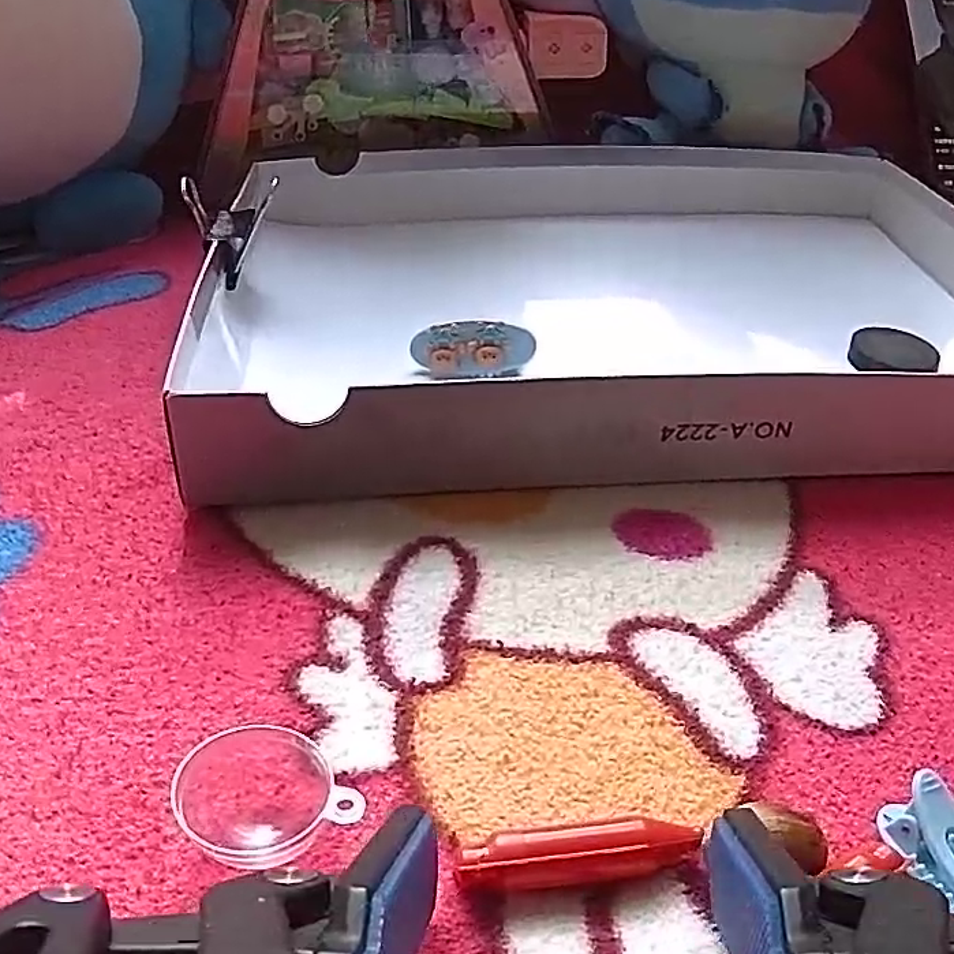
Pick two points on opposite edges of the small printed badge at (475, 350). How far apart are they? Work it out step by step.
Physical size: about 4.0 cm
Edges: (410, 350), (535, 350)
Size in the image = 535 - 410 = 125 px
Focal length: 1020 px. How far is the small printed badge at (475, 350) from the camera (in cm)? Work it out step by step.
Distance from the camera = focal length * physical size / size in the image = 1020 * 4.0 / 125 = 32.6 cm
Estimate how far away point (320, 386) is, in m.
0.311
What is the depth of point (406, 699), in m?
0.215
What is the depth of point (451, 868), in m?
0.183
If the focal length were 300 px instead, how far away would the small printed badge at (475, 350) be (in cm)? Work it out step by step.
Distance from the camera = focal length * physical size / size in the image = 300 * 4.0 / 125 = 9.6 cm
